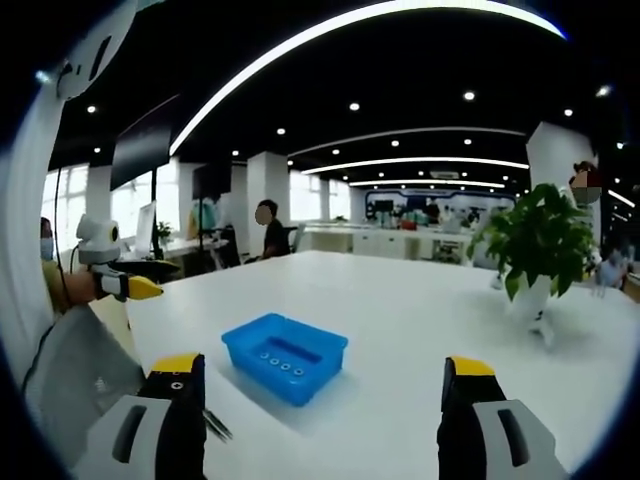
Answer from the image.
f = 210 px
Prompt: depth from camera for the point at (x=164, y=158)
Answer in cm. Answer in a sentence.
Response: From the lens, the point at (x=164, y=158) is about 58.8 centimetres away.

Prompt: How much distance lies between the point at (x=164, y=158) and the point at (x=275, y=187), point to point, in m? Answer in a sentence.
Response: The point at (x=164, y=158) and the point at (x=275, y=187) are 3.595 metres apart.

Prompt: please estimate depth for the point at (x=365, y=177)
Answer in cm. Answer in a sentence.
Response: The estimated depth of the point at (x=365, y=177) from the camera is 531.1 centimetres.

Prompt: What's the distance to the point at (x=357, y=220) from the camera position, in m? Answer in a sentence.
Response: Along the camera's viewing axis, the point at (x=357, y=220) is 5.591 metres out.

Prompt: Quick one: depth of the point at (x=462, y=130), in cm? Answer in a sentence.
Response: The z-distance from the camera to the point at (x=462, y=130) is 258.3 centimetres.

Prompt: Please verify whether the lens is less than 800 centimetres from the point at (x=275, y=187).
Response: yes

